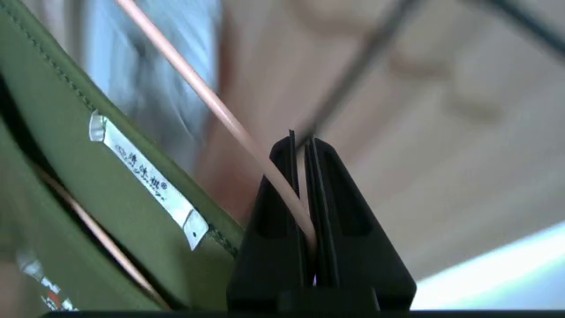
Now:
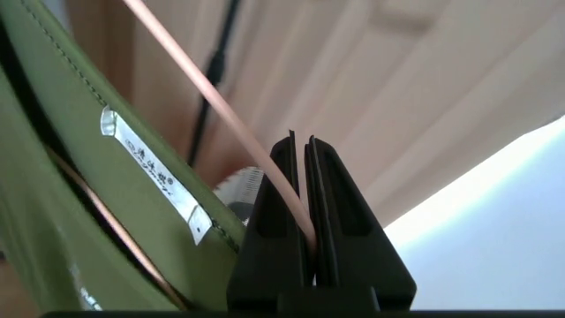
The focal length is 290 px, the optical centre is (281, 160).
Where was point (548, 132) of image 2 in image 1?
out of view
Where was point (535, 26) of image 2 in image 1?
out of view
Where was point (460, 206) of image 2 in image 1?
[500, 275]
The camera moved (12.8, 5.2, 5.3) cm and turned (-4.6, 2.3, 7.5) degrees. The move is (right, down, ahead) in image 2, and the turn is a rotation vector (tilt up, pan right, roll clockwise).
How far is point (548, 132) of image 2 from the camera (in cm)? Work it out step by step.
Match in image 1: out of view, so can't triangulate
Depth by eye ≈ 75.6 cm
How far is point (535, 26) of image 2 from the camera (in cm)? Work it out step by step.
Match in image 1: out of view, so can't triangulate
Depth by eye ≈ 66.0 cm
